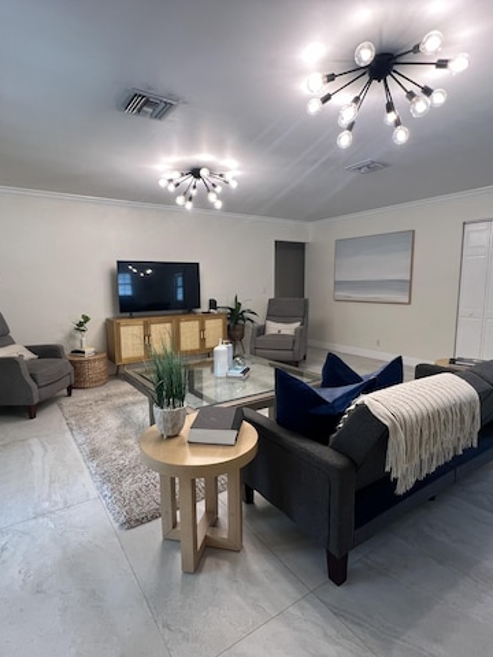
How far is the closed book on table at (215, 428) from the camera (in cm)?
157.3
